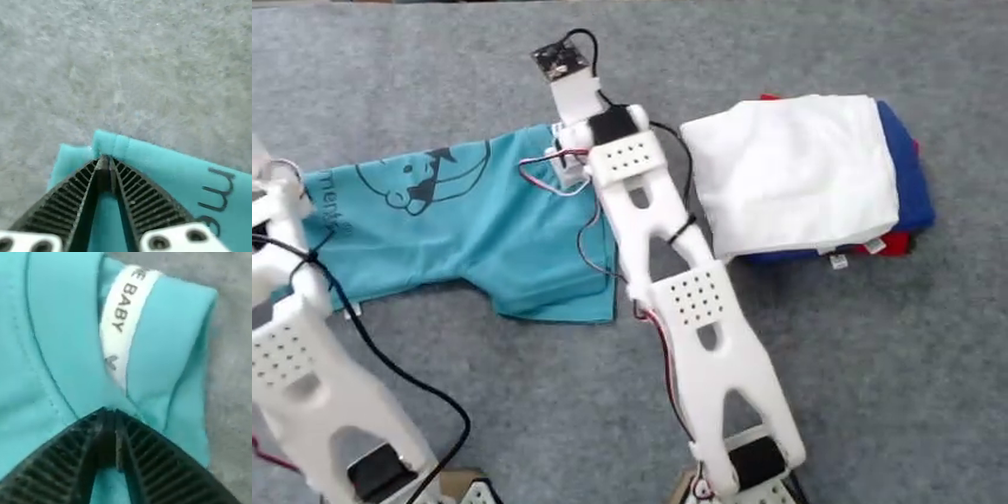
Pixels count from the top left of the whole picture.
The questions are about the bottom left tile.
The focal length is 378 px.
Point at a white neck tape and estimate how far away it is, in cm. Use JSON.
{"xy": [125, 319], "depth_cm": 11.7}
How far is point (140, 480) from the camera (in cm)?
9.9
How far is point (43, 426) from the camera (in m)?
0.122
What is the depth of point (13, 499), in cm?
9.0
